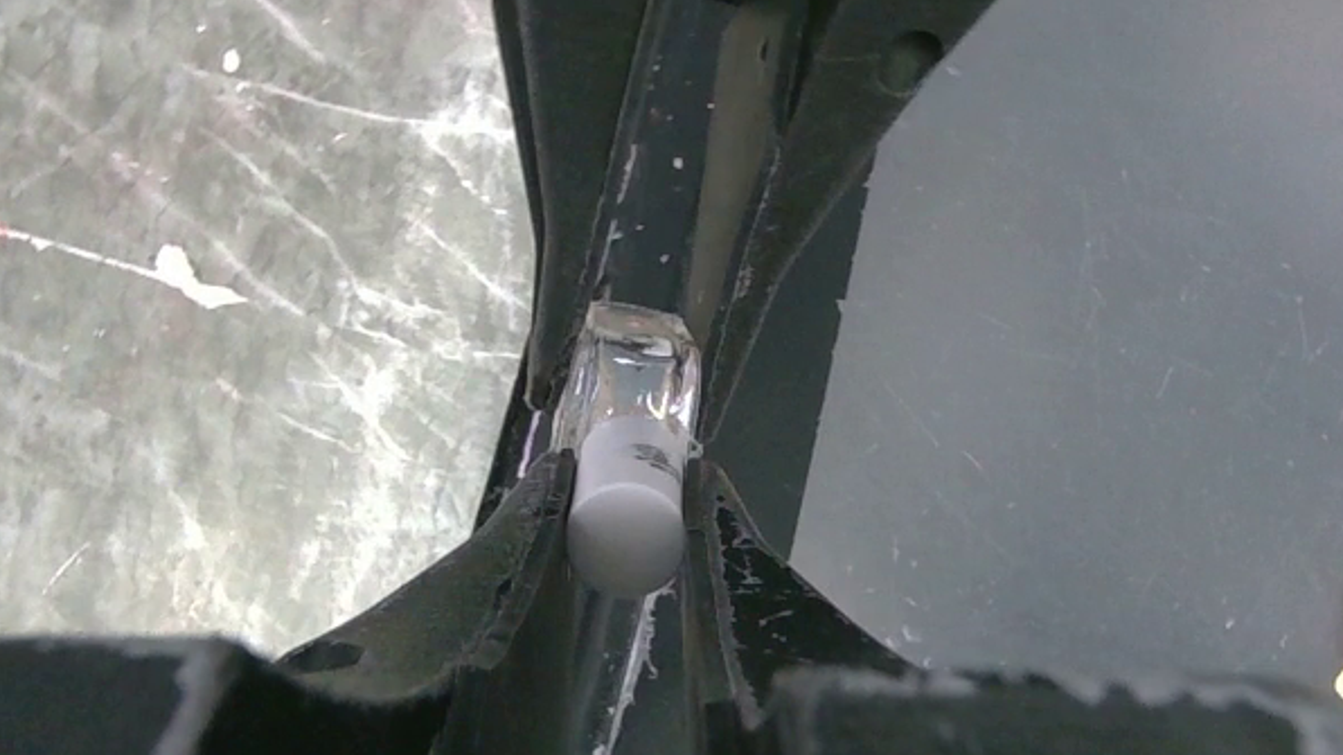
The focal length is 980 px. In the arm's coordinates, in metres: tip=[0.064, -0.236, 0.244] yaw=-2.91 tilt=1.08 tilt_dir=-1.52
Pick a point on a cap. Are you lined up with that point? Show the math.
Cap: at (625, 523)
Where the gripper would land if lowered straight down: (469, 508)
Error right in the picture ≈ -0.010 m, after correcting for the viewing angle (in raw pixels, the point is right of the landing spot)
Error up in the picture ≈ -0.007 m
Picture right, in the arm's axes = (cos(yaw), sin(yaw)) = (cos(-2.91), sin(-2.91)) = (-0.973, -0.230)
Picture up, in the arm's axes = (-sin(yaw), cos(yaw)) = (0.230, -0.973)
Move = error right * picture right + error up * picture up = -0.010 * (-0.973, -0.230) + (-0.007) * (0.230, -0.973) = (0.008, 0.009) m
Target = tip + move = (0.064, -0.236) + (0.008, 0.009) = (0.072, -0.227) m
Distance to move = sqrt(0.008^2 + 0.009^2) = 0.012 m
Lined up (within 0.02 m)? 0.012 < 0.02, so yes
